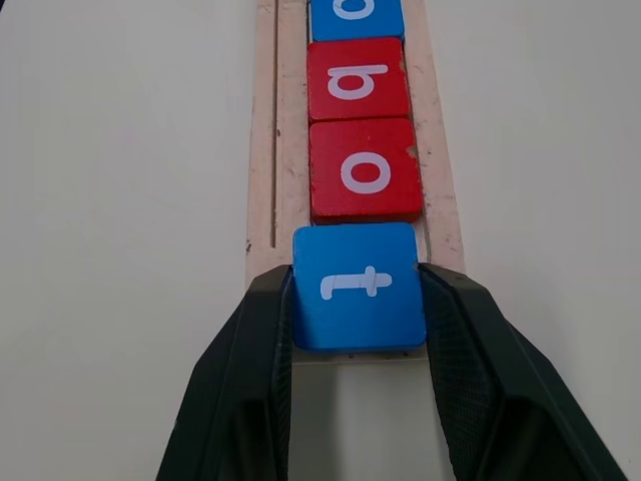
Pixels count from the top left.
For the red block at pixel x=357, y=79 to reach the blue block at pixel x=359, y=300, which vertical direction in the image does it need to move?
Answer: down
Is the red block at pixel x=357, y=79 narrow enough for a 1 cm grip? (Y/N)
Answer: N
Quick check: is the blue block at pixel x=359, y=300 narrow enough for fingers that open to 1 cm? (Y/N)
Answer: N
